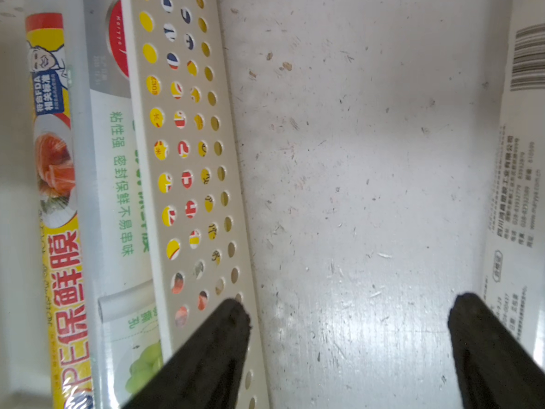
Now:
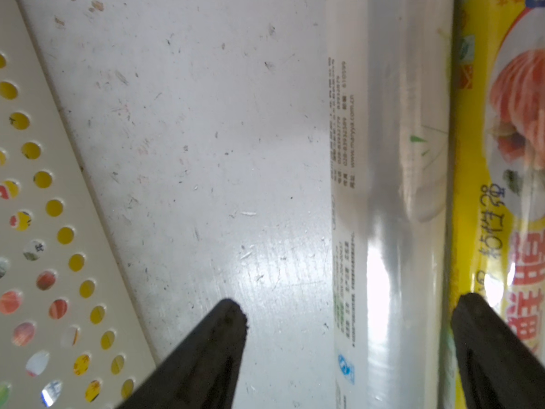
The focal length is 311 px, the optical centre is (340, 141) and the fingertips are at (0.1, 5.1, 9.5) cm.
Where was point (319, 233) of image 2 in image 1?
[450, 285]
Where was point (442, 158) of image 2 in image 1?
out of view
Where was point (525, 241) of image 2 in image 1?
out of view
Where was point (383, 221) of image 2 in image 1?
out of view
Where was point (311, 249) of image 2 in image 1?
[439, 298]
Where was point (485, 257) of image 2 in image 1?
out of view
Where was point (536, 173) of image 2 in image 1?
out of view
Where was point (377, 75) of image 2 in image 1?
out of view
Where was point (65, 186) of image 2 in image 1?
[234, 206]
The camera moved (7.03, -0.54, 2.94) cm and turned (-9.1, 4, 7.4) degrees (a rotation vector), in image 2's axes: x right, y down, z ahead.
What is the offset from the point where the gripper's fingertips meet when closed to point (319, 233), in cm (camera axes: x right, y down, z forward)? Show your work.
Same point in image 1: (450, 285)
Lens distortion: small
Without the rotation = (450, 285) rotated by (9.1, -4, -7.4) degrees = (434, 214)
Disparity in x = 434 - 319 = 115 px
Pixels from centre = 434 - 340 = 94 px
Depth = (focal length * move right - pixels from centre * move ahead) / disparity = (311 * 7.03 - 94 * 2.94) / 115 = (2186.33 - 276.36) / 115 = 1909.97 / 115 = 16.6 cm
Right of the camera: about -1.1 cm
Down from the camera: about 4.6 cm
From the fingertips = (right, down, depth) - fingertips = (-1.1, 4.6, 16.6) - (0.1, 5.1, 9.5) = (-1.2, -0.5, 7.1) cm
If I closed now, would that point be between the fingertips? no
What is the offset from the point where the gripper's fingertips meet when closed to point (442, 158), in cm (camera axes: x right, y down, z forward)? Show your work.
Same point in image 1: out of view, so can't triangulate
Depth: about 11.6 cm
Right of the camera = (x - centre x) * depth / focal length = (442 - 340) * 11.6 / 311 = 3.8 cm
Down from the camera = (y - centre y) * depth / focal length = (158 - 141) * 11.6 / 311 = 0.6 cm
From the fingertips = (right, down, depth) - fingertips = (3.8, 0.6, 11.6) - (0.1, 5.1, 9.5) = (3.7, -4.5, 2.1) cm
If I closed now, would that point be between the fingertips? no
